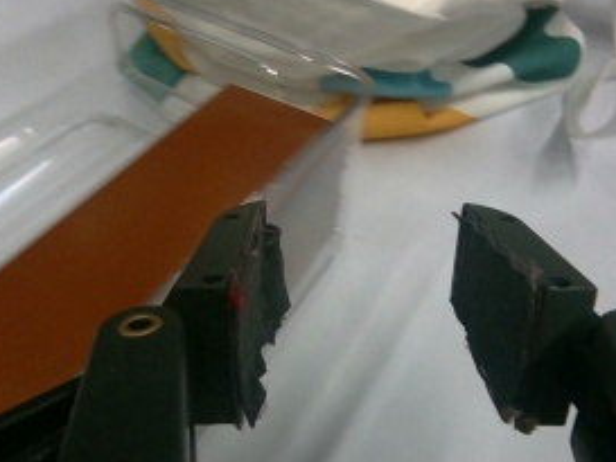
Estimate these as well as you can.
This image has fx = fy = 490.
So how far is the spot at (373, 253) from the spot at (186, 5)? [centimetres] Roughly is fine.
12
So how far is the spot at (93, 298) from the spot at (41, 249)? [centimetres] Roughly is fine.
2
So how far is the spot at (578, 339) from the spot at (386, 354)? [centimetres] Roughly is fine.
11
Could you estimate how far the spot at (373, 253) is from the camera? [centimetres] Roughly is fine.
21
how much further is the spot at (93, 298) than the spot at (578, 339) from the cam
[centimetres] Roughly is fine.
5
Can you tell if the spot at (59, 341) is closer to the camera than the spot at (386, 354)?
Yes.
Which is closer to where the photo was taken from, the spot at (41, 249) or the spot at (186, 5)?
spot at (41, 249)
